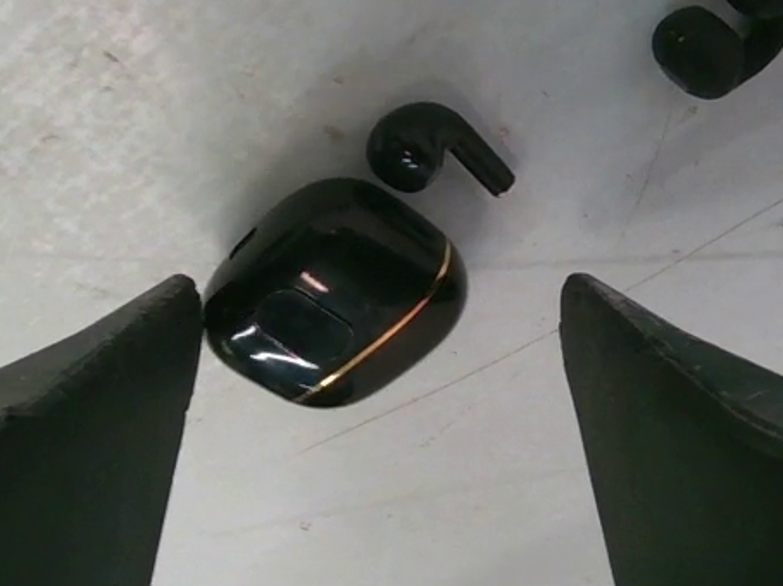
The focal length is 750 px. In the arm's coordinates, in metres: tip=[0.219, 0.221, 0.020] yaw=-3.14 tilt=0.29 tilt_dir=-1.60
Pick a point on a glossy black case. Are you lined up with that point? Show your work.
Glossy black case: at (333, 290)
Spot straight below the gripper: (376, 288)
Offset right in the picture ≈ -0.008 m
Offset up in the picture ≈ 0.006 m
Picture right, in the arm's axes = (cos(yaw), sin(yaw)) = (cos(-3.14), sin(-3.14)) = (-1.000, -0.002)
Picture up, in the arm's axes = (-sin(yaw), cos(yaw)) = (0.002, -1.000)
Move = offset right * picture right + offset up * picture up = -0.008 * (-1.000, -0.002) + 0.006 * (0.002, -1.000) = (0.008, -0.006) m
Target = tip + move = (0.219, 0.221) + (0.008, -0.006) = (0.227, 0.215) m
Length of the move = sqrt(0.008^2 + (-0.006)^2) = 0.010 m
Lined up (within 0.02 m)? 0.010 < 0.02, so yes
